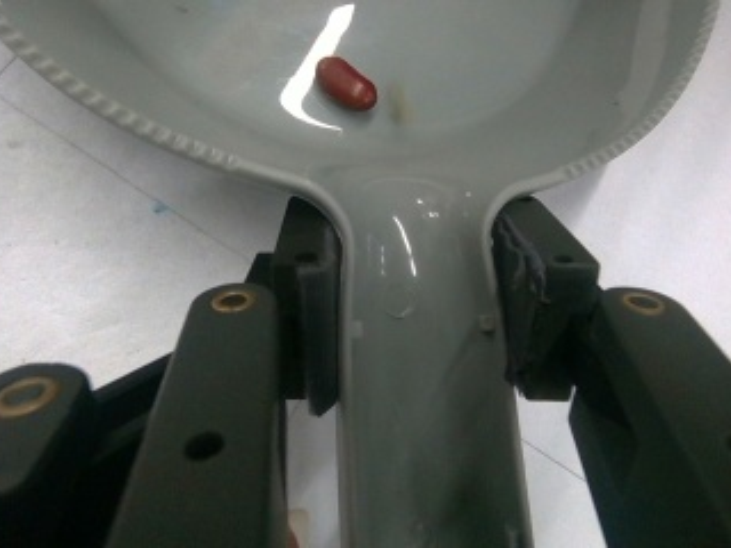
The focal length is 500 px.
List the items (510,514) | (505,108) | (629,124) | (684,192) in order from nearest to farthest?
(510,514) < (629,124) < (505,108) < (684,192)

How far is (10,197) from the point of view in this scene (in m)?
0.106

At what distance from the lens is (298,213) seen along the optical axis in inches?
3.53

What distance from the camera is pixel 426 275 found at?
8.4 centimetres

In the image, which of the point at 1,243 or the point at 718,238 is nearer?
the point at 1,243

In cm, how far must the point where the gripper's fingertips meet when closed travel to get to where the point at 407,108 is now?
3.5

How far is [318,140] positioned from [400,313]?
0.156ft

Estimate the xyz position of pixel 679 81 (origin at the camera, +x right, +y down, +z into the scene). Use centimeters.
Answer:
(6.4, -3.9, 9.9)

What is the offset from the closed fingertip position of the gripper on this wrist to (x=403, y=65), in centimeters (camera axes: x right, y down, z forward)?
(0.2, -4.4, 0.8)

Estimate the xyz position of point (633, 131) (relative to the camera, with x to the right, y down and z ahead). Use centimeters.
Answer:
(5.2, -2.8, 9.5)

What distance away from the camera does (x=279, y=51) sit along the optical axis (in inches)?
4.32

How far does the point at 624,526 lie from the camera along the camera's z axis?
6.1cm

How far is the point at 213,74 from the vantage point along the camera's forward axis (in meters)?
0.105

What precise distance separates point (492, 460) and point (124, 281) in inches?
3.29

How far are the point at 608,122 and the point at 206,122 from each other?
0.079 m

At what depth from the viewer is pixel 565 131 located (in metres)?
0.103

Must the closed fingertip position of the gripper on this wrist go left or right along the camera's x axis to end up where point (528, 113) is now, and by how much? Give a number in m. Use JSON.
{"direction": "right", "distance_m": 0.030}

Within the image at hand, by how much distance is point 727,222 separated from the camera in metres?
0.148

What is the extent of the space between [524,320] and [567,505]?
76mm

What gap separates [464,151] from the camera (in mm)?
109

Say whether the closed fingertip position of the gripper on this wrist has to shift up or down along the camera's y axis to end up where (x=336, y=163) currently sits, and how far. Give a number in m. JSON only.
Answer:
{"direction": "up", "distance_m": 0.018}

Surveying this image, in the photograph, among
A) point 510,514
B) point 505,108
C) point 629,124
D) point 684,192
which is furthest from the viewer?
point 684,192

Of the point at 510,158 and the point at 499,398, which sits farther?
the point at 510,158

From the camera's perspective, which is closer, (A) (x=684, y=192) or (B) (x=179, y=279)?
(B) (x=179, y=279)

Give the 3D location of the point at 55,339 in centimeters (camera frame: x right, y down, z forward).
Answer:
(-6.4, 1.4, 10.4)

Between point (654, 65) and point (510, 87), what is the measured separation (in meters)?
0.031

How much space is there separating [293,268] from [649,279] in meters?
0.112
